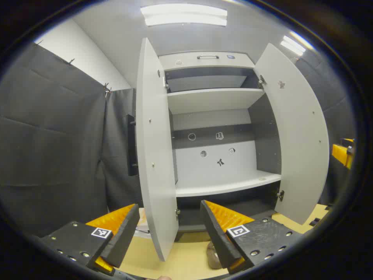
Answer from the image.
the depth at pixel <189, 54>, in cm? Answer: 51.0 cm.
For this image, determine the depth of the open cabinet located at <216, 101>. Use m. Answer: 0.628 m.
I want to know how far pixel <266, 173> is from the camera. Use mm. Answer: 549 mm.
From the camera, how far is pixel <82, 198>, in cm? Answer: 54.7 cm.
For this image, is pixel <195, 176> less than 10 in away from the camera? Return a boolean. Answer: False
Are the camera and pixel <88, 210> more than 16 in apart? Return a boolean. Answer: True
